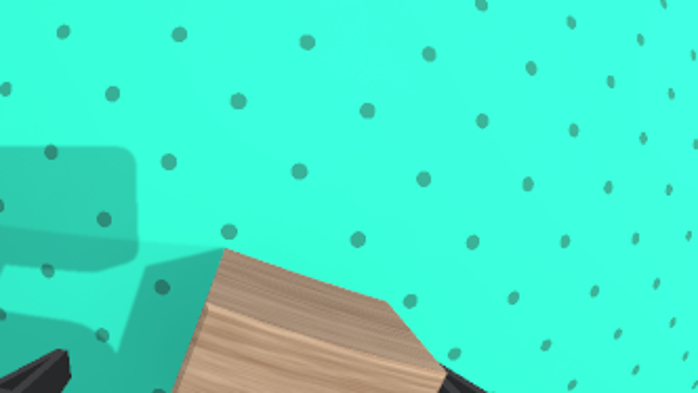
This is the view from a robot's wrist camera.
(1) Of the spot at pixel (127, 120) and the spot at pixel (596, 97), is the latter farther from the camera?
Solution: Yes
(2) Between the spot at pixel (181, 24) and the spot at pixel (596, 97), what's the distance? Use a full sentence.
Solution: A straight line from the spot at pixel (181, 24) to the spot at pixel (596, 97) would be 13.8 centimetres long.
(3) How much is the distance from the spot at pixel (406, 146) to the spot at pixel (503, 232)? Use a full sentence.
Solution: The segment joining the spot at pixel (406, 146) and the spot at pixel (503, 232) has a length of 4.2 centimetres.
